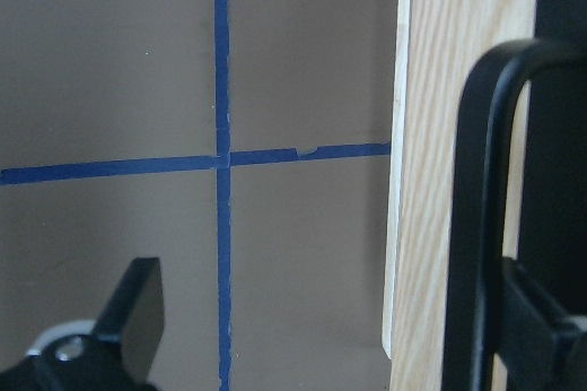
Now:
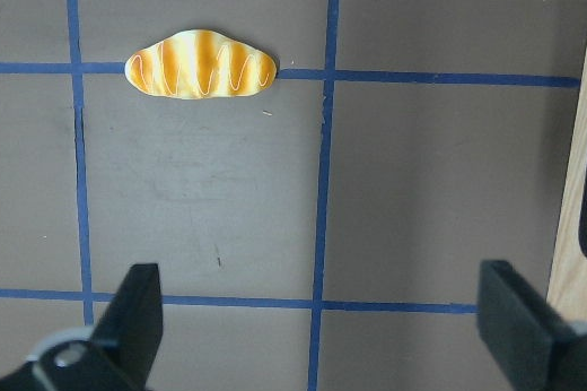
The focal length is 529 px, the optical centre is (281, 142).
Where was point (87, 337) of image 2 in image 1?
on the gripper
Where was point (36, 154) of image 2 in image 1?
out of view
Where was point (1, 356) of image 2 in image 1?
out of view
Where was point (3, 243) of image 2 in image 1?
out of view
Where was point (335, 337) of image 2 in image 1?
out of view
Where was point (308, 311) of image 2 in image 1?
out of view
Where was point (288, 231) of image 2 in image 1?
out of view
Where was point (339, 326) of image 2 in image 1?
out of view
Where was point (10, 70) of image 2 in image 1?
out of view
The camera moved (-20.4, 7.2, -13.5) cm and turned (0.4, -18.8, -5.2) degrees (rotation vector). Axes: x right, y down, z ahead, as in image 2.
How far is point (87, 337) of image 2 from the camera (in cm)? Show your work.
In image 1: it moves with the camera, so can't triangulate
Depth by eye ≈ 10.9 cm
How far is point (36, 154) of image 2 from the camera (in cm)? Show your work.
In image 1: out of view, so can't triangulate
Depth by eye ≈ 51.5 cm
